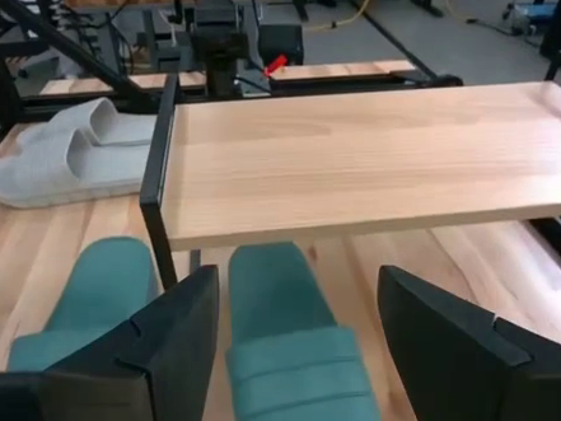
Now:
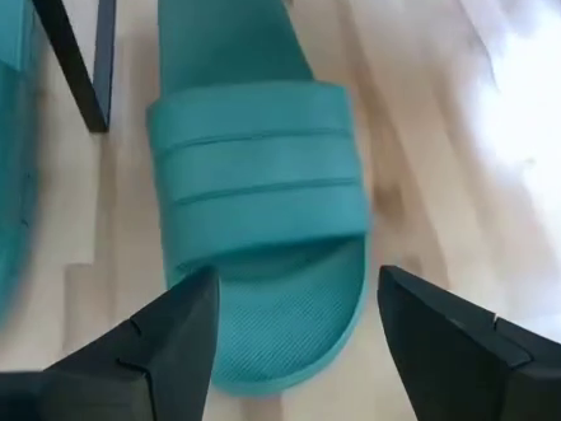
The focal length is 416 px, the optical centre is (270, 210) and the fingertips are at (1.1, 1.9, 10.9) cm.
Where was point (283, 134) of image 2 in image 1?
[313, 364]
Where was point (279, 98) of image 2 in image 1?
[309, 340]
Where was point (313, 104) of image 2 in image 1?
[332, 342]
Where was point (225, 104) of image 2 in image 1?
[274, 348]
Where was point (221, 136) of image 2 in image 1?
[272, 369]
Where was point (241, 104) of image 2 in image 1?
[284, 347]
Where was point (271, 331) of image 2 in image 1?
out of view
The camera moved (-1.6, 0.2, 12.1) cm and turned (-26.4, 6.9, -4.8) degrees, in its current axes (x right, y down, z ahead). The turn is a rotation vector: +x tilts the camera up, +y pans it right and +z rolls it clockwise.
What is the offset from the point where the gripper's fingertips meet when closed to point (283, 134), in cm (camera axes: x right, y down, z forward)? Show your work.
In image 1: (313, 364)
Lens distortion: small
Without the rotation = (313, 364) rotated by (26.4, -6.9, 4.8) degrees = (257, 166)
Shift in y = 166 − 134 = 32 px
Pixels from centre = 166 − 210 = -44 px
Depth = (focal length × move down − pixels from centre × move ahead) / shift = (416 × 0.2 − (-44) × 12.1) / 32 = (83.2 − (-532.4)) / 32 = 615.6 / 32 = 19.2 cm
Right of the camera = (x − centre x) × depth / focal length = (283 − 270) × 19.2 / 416 = 0.6 cm
Down from the camera = (y − centre y) × depth / focal length = (134 − 210) × 19.2 / 416 = -3.5 cm
From the fingertips = (right, down, depth) − fingertips = (0.6, -3.5, 19.2) − (1.1, 1.9, 10.9) = (-0.5, -5.4, 8.3) cm
Is that point where the fingertips would close? no
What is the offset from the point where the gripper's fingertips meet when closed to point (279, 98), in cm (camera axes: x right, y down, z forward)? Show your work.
In image 1: (309, 340)
Lens distortion: small
Without the rotation = (309, 340) rotated by (26.4, -6.9, 4.8) degrees = (255, 144)
Shift in y = 144 − 98 = 46 px
Pixels from centre = 144 − 210 = -66 px
Depth = (focal length × move down − pixels from centre × move ahead) / shift = (416 × 0.2 − (-66) × 12.1) / 46 = (83.2 − (-798.6)) / 46 = 881.8 / 46 = 19.2 cm
Right of the camera = (x − centre x) × depth / focal length = (279 − 270) × 19.2 / 416 = 0.4 cm
Down from the camera = (y − centre y) × depth / focal length = (98 − 210) × 19.2 / 416 = -5.2 cm
From the fingertips = (right, down, depth) − fingertips = (0.4, -5.2, 19.2) − (1.1, 1.9, 10.9) = (-0.7, -7.1, 8.3) cm
Is that point where the fingertips would close? no
